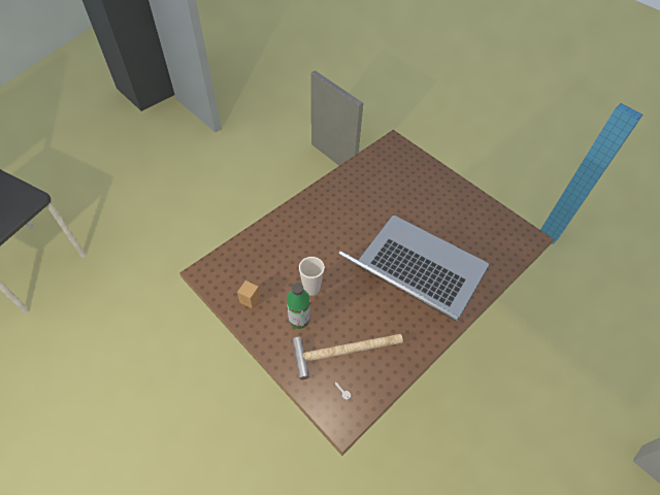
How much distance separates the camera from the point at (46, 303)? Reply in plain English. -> The camera is separated from the point at (46, 303) by 2.44 m.
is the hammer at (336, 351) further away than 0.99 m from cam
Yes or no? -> yes
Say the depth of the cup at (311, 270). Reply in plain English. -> Relative to the camera, the cup at (311, 270) sits at a depth of 1.41 m.
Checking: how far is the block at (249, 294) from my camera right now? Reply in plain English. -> From the viewpoint of this photo, the block at (249, 294) is 1.35 m away.
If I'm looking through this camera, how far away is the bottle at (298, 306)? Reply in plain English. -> The bottle at (298, 306) lies at roughly 1.26 m from the camera.
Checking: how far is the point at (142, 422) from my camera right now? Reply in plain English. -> In camera coordinates, the point at (142, 422) has a depth of 2.12 m.
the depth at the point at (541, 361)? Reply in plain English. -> From where the picture was taken, the point at (541, 361) is about 2.33 m away.
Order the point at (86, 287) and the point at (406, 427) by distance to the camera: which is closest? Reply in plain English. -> Looking at the point at (86, 287) and the point at (406, 427), the camera sits closer to the point at (406, 427).
